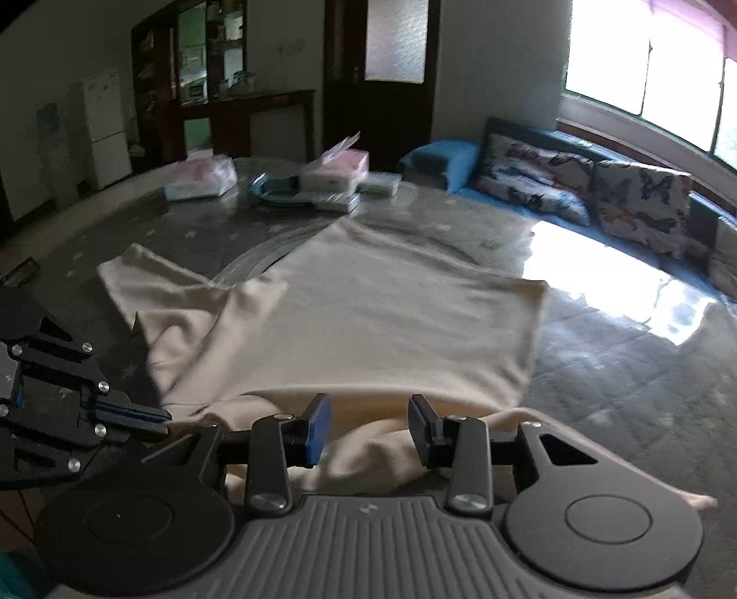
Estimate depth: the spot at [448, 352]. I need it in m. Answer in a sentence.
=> The depth of the spot at [448, 352] is 0.284 metres.
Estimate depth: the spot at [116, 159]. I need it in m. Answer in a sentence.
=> The depth of the spot at [116, 159] is 2.871 metres.
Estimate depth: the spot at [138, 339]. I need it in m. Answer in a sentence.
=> The depth of the spot at [138, 339] is 0.280 metres.
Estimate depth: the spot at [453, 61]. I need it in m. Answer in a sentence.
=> The depth of the spot at [453, 61] is 1.615 metres.
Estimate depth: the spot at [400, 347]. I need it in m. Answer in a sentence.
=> The depth of the spot at [400, 347] is 0.288 metres.
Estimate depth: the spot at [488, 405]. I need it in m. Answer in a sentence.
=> The depth of the spot at [488, 405] is 0.226 metres.
